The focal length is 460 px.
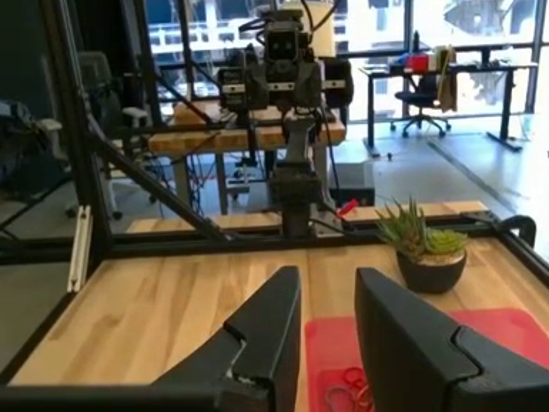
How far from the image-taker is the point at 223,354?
0.213 ft

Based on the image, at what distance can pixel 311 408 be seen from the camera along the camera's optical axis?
47.6cm

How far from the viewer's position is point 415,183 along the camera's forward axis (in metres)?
3.42

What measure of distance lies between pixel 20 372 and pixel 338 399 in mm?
388

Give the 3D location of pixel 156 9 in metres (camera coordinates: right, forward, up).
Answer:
(-1.062, 4.244, 1.775)

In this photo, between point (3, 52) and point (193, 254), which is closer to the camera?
point (193, 254)

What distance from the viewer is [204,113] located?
1872 mm

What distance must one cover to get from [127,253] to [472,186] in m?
3.00

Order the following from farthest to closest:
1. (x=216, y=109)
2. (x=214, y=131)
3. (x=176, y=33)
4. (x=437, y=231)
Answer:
(x=176, y=33) → (x=216, y=109) → (x=214, y=131) → (x=437, y=231)

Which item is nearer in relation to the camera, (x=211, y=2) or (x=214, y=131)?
(x=214, y=131)

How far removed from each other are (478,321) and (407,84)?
4.10 m

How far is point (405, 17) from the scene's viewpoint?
4398 millimetres

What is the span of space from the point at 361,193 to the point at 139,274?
147.7 cm

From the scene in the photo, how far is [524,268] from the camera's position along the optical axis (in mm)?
721

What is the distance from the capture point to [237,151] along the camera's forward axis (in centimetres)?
172.8

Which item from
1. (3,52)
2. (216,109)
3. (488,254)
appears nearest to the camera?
(488,254)

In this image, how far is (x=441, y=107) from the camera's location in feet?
13.45

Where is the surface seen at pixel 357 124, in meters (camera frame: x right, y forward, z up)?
(0.822, 4.589, 0.805)

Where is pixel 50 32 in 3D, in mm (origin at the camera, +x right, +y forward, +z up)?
(-335, 710, 261)

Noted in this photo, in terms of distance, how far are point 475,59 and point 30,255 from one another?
176.63 inches

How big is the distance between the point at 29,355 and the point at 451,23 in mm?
4712

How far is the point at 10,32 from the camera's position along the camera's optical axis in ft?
10.00
